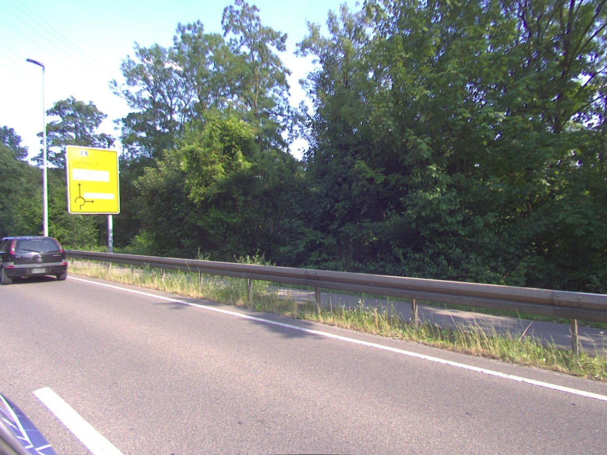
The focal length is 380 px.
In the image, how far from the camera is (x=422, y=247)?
9.57 m

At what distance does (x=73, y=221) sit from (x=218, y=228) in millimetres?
22391

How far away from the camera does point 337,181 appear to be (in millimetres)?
11698

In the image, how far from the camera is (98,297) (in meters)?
9.11

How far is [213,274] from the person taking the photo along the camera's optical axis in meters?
9.08

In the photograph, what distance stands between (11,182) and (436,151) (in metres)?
61.6

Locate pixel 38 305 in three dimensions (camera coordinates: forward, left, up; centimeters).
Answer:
(809, 555, -159)

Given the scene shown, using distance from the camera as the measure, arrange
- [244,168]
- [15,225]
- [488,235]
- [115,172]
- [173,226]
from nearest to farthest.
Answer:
[488,235] < [244,168] < [173,226] < [115,172] < [15,225]

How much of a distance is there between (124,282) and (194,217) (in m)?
4.45

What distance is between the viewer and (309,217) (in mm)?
14843

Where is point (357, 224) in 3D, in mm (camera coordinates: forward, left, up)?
(11347, -1627, 85)

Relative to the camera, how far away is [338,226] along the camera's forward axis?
1301 cm

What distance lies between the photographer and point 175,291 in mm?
9719

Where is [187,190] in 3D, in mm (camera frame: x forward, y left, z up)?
(17304, 5250, 1647)

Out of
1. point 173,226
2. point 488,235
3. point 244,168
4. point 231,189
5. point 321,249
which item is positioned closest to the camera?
point 488,235

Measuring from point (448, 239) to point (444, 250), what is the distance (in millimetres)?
327

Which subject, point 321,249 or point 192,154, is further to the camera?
point 192,154

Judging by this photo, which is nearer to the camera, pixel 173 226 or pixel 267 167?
pixel 267 167

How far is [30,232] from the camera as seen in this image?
35685mm

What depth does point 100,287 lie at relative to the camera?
34.3 ft

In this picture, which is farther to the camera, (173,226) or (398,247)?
(173,226)

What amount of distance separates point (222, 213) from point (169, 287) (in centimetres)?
529

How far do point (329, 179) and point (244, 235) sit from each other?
4.44 meters
